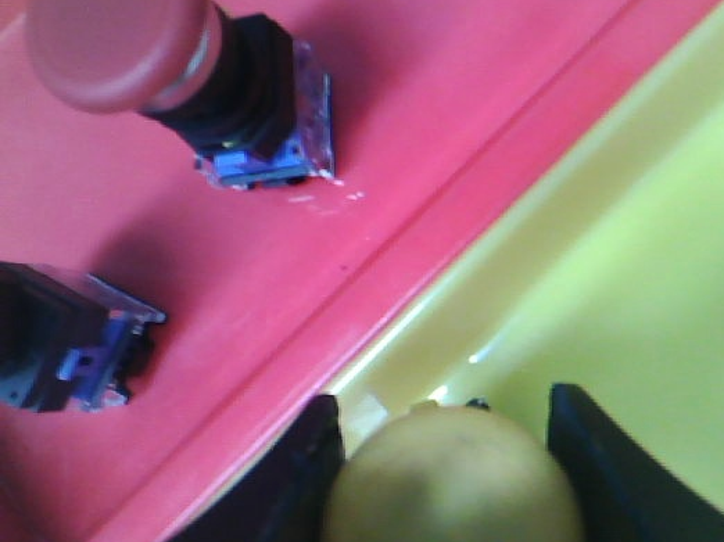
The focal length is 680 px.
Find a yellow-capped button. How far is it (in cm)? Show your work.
Pixel: (450, 517)
Opposite edges: (328, 503), (576, 503)
Size in pixels = 576 - 328 = 248 px
Physical size ~ 3.3 cm
Depth = focal length * physical size / size in pixels = 680 * 3.3 / 248 = 9.0 cm
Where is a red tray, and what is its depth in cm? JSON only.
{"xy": [458, 65], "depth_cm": 19.4}
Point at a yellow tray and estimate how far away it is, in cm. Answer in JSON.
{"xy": [721, 244], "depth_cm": 17.6}
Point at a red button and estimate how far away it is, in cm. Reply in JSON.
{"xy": [117, 22], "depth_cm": 12.7}
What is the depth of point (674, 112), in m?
0.168
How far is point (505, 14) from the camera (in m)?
0.193
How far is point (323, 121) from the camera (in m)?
0.192
